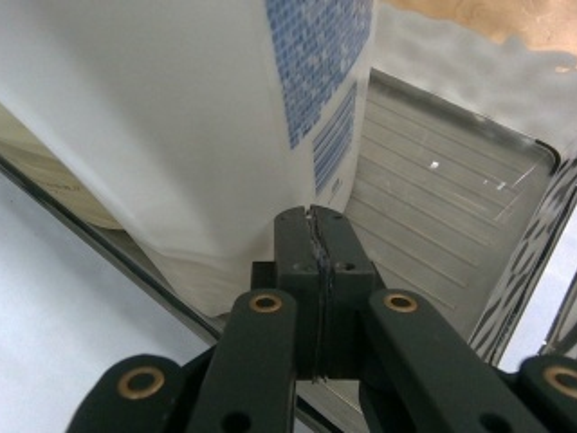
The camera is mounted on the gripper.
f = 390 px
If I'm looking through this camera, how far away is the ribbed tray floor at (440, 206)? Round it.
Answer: ~17cm
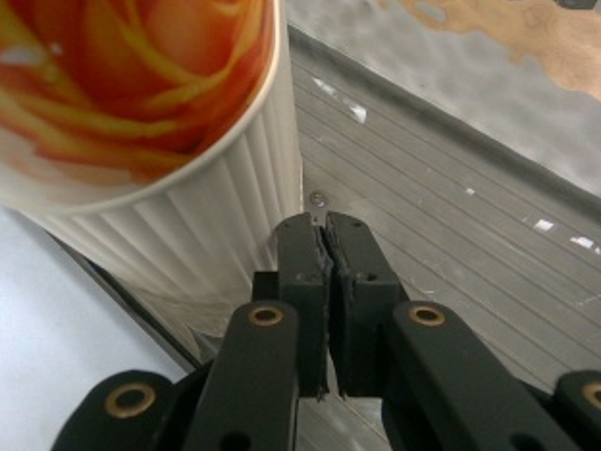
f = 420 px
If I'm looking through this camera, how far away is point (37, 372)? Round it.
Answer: ~16cm
